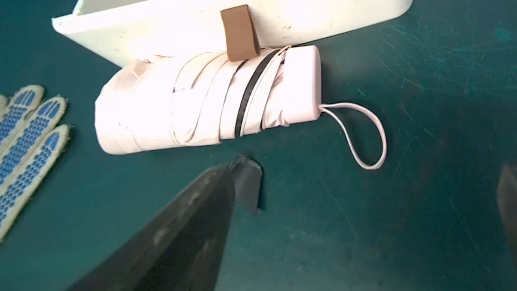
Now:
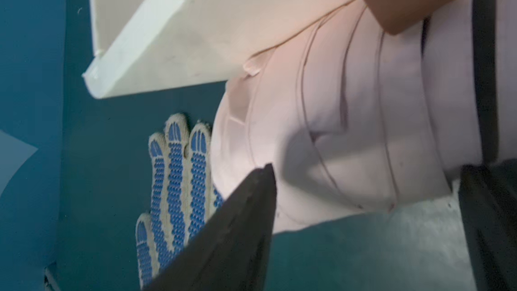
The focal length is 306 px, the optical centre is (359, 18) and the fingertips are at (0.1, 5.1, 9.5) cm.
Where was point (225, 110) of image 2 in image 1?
[128, 70]
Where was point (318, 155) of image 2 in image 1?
[171, 100]
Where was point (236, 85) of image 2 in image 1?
[140, 63]
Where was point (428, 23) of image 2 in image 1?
[244, 63]
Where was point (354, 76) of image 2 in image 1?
[205, 72]
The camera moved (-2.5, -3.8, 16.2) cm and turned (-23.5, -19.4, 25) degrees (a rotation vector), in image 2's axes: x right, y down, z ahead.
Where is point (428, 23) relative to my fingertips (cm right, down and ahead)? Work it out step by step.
Same point in image 1: (244, 63)
Lens distortion: small
Corrected for the turn = (244, 63) rotated by (23.5, 19.4, -25) degrees = (352, -40)
Disparity in x = 352 - 428 = -76 px
Pixels from centre = 352 - 359 = -7 px
Depth = (focal length * move right - pixels from centre * move ahead) / disparity = (306 * (-2.5) - (-7) * 16.2) / (-76) = (-765 - (-113.4)) / (-76) = -651.6 / (-76) = 8.6 cm
Right of the camera = (x - centre x) * depth / focal length = (428 - 359) * 8.6 / 306 = 1.9 cm
Down from the camera = (y - centre y) * depth / focal length = (23 - 18) * 8.6 / 306 = 0.1 cm
Offset = (right, down, depth) - fingertips = (1.9, 0.1, 8.6) - (0.1, 5.1, 9.5) = (1.8, -5.0, -0.9) cm
Between the fingers? no
